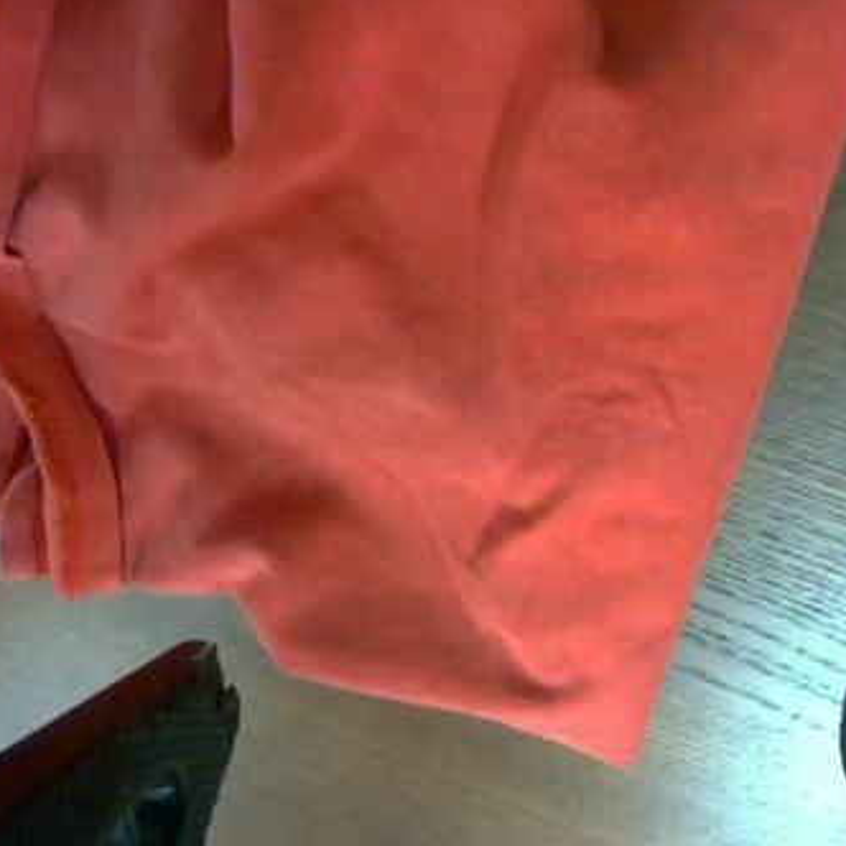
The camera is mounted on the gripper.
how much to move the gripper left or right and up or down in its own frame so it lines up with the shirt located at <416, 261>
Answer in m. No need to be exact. left: 0.02 / up: 0.03
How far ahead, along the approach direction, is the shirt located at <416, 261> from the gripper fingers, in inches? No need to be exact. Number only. 3
